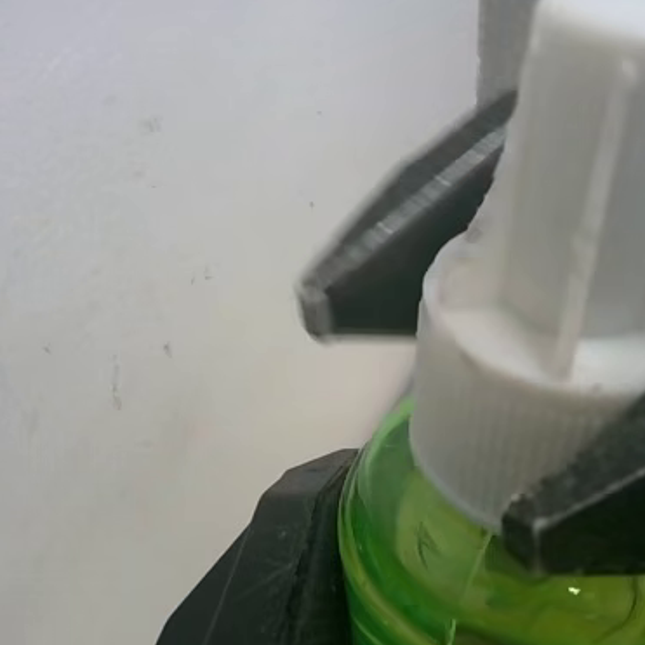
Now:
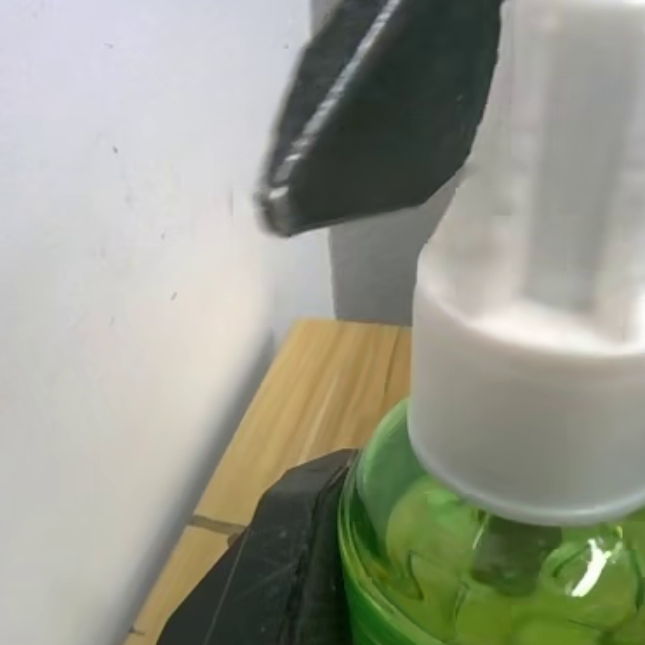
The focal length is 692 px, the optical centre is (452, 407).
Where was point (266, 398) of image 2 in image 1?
hidden
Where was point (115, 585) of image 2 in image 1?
hidden
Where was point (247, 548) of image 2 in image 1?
on the gripper
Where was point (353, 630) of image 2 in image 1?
on the gripper
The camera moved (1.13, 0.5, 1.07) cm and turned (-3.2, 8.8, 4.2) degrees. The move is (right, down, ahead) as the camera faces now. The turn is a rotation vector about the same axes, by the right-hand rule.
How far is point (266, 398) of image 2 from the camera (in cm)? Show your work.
In image 1: hidden, so can't triangulate
Depth ≈ 51.9 cm
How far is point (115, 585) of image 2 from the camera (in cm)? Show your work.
In image 1: hidden, so can't triangulate
Depth ≈ 38.4 cm
